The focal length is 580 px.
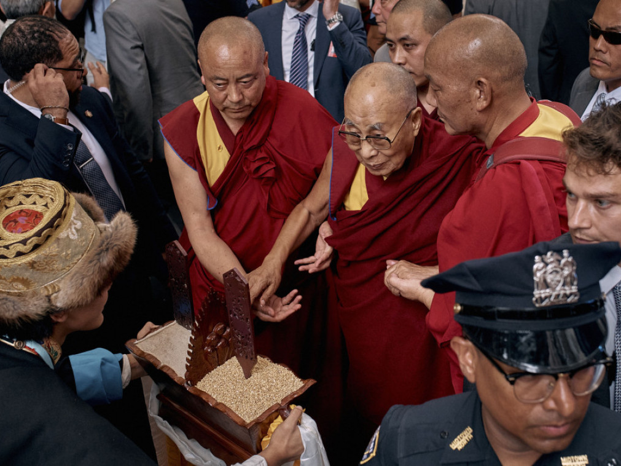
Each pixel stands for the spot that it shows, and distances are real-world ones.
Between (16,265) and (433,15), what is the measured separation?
2247 millimetres

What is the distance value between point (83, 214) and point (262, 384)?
0.86 metres

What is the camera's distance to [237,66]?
7.78 feet

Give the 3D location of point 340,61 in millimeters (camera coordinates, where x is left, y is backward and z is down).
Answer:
(-202, -3874, -1149)

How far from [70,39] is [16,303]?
167 cm

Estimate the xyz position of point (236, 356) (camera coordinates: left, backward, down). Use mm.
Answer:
(280, -2169, 464)

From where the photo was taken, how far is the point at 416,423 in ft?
4.60

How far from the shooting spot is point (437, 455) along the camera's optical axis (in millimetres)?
1342

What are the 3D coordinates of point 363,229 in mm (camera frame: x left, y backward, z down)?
(-218, -2385, -16)

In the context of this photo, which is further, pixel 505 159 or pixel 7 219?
pixel 505 159

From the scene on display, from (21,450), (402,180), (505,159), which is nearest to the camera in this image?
(21,450)

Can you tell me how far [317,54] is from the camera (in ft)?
12.9

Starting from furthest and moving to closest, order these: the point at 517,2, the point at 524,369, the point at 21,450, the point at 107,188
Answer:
the point at 517,2, the point at 107,188, the point at 21,450, the point at 524,369

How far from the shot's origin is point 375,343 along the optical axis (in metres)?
2.51

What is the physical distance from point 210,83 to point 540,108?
1.32m

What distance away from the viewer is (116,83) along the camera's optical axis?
404 centimetres

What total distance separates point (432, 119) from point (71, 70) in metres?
1.70

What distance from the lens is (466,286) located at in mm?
1098

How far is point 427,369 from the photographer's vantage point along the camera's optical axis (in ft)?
8.05

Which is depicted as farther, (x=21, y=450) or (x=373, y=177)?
(x=373, y=177)

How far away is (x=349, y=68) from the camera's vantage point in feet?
12.6

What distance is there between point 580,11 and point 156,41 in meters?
2.84

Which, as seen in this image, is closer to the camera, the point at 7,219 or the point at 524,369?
the point at 524,369
